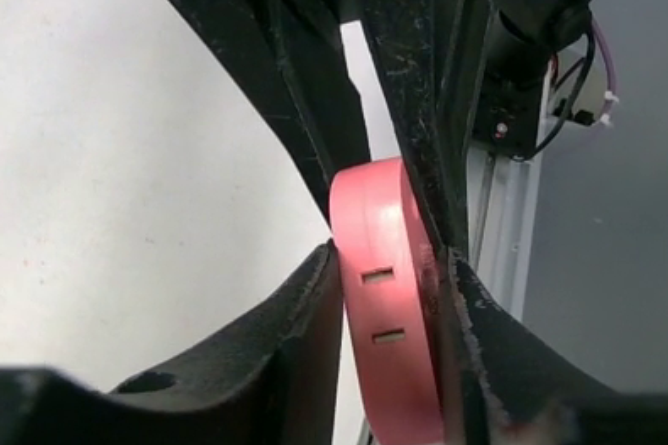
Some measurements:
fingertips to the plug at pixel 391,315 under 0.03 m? yes
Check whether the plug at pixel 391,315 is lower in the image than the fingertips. yes
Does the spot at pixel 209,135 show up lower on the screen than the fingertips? no
